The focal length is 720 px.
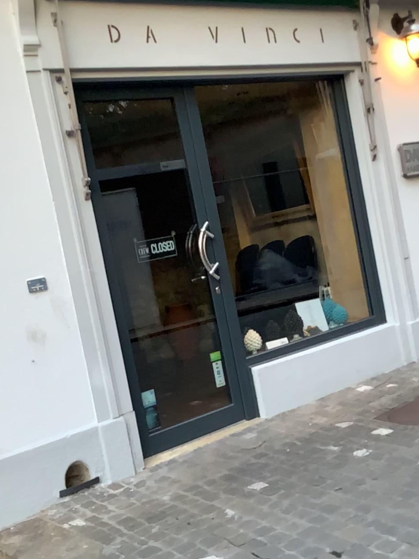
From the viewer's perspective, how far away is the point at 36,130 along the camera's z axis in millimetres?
4205

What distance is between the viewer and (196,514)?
3.52m

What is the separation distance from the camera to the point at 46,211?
4.21 metres

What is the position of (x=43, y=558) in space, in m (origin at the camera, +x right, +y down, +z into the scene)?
(-0.77, 1.30, 3.38)

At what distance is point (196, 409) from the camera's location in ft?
16.3

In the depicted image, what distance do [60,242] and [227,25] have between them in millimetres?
1919

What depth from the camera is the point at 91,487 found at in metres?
4.17

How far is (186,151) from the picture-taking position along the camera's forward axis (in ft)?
16.1

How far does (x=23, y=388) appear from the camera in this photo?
160 inches

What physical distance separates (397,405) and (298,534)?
5.87 ft

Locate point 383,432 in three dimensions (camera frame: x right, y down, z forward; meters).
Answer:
(1.02, 0.90, 4.20)

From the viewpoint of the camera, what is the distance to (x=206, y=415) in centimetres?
492

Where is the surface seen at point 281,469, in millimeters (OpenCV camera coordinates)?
(391, 1035, 3915)

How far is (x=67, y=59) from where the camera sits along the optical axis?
4.26 m
